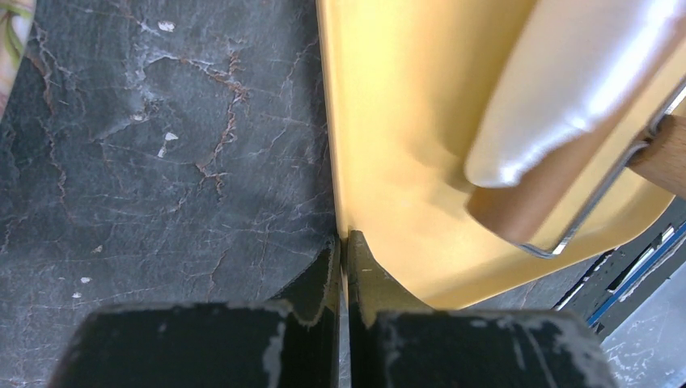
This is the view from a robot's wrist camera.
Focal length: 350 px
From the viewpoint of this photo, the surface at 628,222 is 22.6 centimetres away.
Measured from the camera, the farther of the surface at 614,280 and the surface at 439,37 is the surface at 614,280.
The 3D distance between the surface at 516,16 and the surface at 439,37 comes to 3.2 centimetres.
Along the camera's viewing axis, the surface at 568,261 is 21.3 centimetres out.
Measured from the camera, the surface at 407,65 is 12.1 centimetres away.
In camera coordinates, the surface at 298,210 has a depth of 13.8 centimetres.
